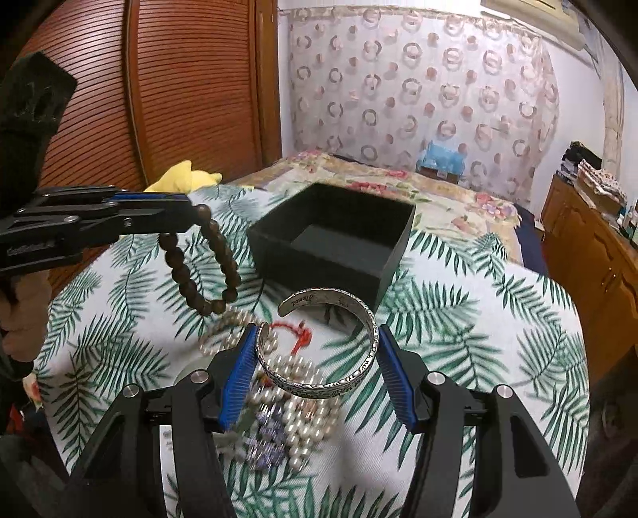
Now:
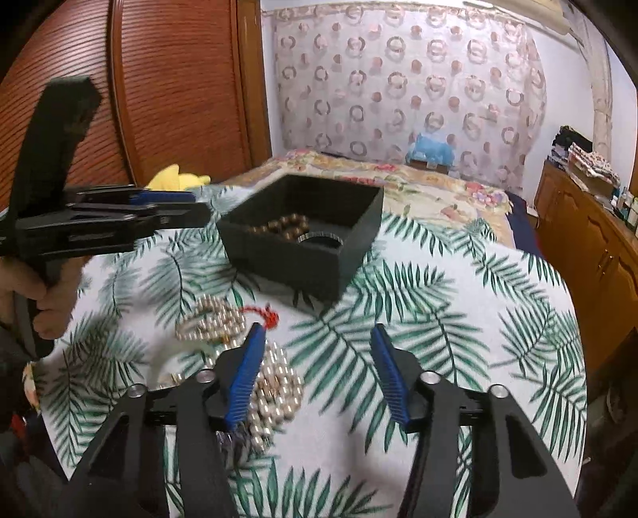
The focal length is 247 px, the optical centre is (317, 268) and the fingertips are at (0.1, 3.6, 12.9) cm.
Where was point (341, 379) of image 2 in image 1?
[375, 399]
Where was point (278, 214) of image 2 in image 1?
[305, 225]
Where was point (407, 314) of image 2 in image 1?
[436, 335]
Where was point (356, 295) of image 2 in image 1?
[387, 315]
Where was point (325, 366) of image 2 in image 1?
[360, 386]
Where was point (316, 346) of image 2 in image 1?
[350, 366]
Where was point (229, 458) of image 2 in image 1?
[264, 477]
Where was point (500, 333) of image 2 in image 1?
[517, 354]
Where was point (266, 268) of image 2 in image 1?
[295, 281]
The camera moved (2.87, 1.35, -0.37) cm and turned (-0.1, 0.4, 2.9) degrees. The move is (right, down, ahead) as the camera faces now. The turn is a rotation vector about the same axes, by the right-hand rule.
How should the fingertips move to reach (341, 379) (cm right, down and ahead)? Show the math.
Match in image 1: (375, 399)
Lens distortion: too large to triangulate
Estimated depth ≈ 15.8 cm
Right of the camera ≈ 1.6 cm
Down from the camera ≈ 7.7 cm
Offset = (right, down, depth) − fingertips = (1.6, 7.7, 15.8) − (0.1, 3.6, 12.9) = (1.5, 4.1, 2.9) cm
Between the fingers? no
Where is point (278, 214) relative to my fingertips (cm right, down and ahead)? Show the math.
Match in image 1: (305, 225)
Lens distortion: small
Without the rotation = (305, 225) rotated by (0.1, -0.4, -2.9) degrees = (301, 225)
Parallax in x = 301 − 278 = 23 px
Pixels from centre = 301 − 317 = -16 px
Depth = (focal length × move right − pixels from centre × move ahead) ÷ parallax = (247 × 2.87 − (-16) × (-0.37)) ÷ 23 = (708.89 − 5.92) ÷ 23 = 702.97 ÷ 23 = 30.6 cm
Right of the camera ≈ -5.0 cm
Down from the camera ≈ -6.9 cm
Offset = (right, down, depth) − fingertips = (-5.0, -6.9, 30.6) − (0.1, 3.6, 12.9) = (-5.1, -10.5, 17.7) cm
Between the fingers? no
